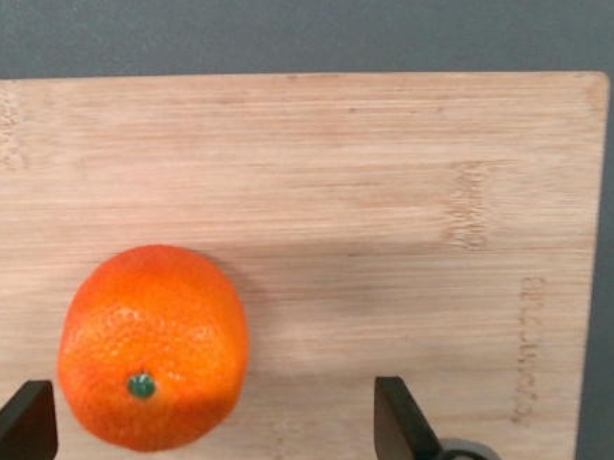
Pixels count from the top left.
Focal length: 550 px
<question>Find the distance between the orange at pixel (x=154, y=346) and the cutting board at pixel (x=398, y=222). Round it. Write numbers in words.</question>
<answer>eleven centimetres</answer>
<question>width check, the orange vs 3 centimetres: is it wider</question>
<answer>yes</answer>
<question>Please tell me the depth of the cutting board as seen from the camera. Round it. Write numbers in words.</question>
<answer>twenty-two centimetres</answer>
